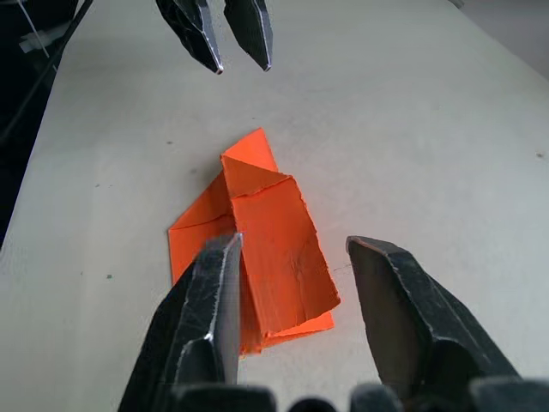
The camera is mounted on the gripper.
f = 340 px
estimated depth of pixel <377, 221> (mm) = 188
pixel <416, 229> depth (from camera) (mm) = 183
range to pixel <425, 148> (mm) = 217
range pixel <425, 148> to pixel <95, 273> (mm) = 211
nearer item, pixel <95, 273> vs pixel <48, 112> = pixel <95, 273>
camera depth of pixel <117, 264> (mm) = 184
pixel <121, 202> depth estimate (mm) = 211
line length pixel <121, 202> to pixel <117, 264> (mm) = 45
